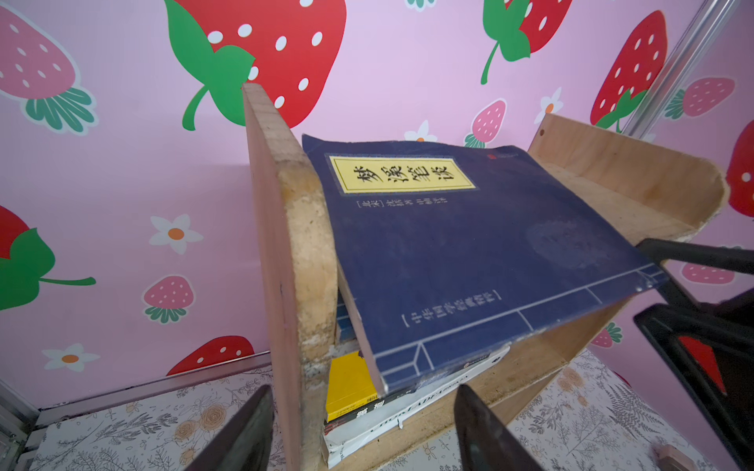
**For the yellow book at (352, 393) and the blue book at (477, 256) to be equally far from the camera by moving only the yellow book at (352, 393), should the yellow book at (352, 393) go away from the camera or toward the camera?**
Toward the camera

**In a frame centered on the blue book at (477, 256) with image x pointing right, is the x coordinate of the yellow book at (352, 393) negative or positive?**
Negative

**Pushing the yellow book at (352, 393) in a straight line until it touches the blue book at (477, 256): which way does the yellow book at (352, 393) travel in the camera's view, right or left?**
Right

